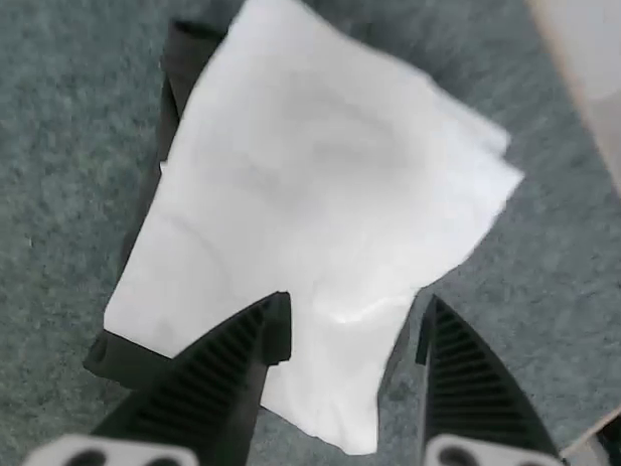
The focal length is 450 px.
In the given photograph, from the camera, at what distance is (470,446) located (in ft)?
0.244

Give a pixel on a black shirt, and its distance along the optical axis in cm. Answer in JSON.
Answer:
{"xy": [183, 60], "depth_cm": 20.1}

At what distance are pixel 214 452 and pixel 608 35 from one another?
1.100 ft

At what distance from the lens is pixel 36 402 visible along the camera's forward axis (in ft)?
0.780

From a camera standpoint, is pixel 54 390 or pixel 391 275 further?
pixel 54 390

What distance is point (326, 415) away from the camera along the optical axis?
20.9cm

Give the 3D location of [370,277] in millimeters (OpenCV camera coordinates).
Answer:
(27, 20, 205)

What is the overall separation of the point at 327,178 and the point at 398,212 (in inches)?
1.41

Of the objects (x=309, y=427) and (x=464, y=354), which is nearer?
(x=464, y=354)

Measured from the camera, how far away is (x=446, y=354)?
0.337ft

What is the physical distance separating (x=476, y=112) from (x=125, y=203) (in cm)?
20.8

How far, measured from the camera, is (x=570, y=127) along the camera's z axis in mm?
282

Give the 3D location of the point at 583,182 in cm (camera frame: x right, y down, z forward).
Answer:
(17.3, -3.2, 28.5)

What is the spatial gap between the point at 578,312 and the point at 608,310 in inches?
0.88

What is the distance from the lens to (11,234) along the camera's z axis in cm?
23.4

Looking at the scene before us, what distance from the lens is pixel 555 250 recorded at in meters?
0.284

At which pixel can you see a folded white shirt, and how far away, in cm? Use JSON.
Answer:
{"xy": [314, 191], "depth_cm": 20.2}

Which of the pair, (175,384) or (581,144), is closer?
(175,384)

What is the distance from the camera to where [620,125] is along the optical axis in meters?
0.288
